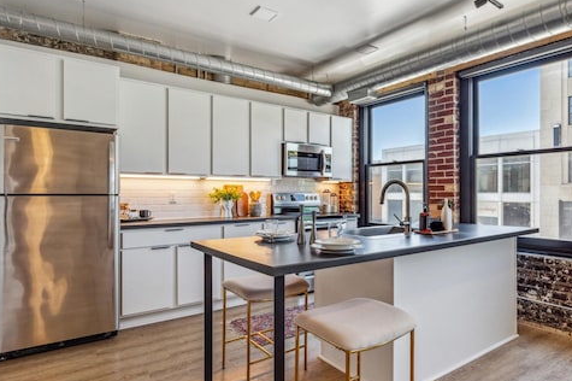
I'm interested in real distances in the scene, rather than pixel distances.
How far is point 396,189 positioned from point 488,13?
2329 mm

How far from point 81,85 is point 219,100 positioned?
144 centimetres

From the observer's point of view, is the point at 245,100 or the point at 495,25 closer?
the point at 495,25

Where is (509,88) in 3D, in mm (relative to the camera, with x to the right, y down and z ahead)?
(2319, -1052, 3717)

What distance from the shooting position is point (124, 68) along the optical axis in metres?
4.19

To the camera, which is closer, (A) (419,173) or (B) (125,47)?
(B) (125,47)

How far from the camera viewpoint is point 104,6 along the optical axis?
337cm

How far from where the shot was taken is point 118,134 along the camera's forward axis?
11.9ft

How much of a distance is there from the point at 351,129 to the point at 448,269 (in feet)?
11.0

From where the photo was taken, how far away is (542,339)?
9.90 feet

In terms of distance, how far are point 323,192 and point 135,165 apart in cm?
275

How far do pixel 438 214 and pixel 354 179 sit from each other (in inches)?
64.3

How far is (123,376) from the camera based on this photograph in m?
2.68

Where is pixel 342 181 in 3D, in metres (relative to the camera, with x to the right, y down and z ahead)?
(0.87, -0.14, 5.66)

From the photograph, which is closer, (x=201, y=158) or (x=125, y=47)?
(x=125, y=47)

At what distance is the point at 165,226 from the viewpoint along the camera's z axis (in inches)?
148

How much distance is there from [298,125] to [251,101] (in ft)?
2.47

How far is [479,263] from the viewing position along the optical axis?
280 centimetres

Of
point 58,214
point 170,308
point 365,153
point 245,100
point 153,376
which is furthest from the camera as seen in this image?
point 365,153

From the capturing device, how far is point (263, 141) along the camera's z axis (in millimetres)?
4716

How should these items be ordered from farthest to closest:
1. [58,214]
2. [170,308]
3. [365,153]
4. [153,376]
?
[365,153]
[170,308]
[58,214]
[153,376]

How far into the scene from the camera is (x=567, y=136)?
3.24 m

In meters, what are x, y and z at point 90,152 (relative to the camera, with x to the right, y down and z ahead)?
(-1.60, -0.32, 3.28)
